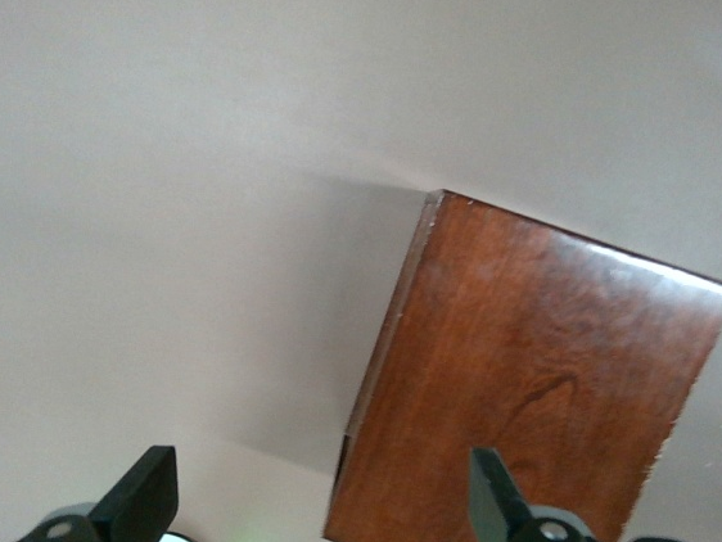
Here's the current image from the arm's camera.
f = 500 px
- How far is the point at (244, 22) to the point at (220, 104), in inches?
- ~4.0in
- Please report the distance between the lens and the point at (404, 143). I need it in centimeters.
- ~61.7cm
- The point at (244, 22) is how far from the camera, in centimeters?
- ~61.1cm
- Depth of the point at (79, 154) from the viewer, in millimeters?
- ~647mm
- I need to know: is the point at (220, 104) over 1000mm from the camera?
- nope
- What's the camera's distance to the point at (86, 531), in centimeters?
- ~10.1cm
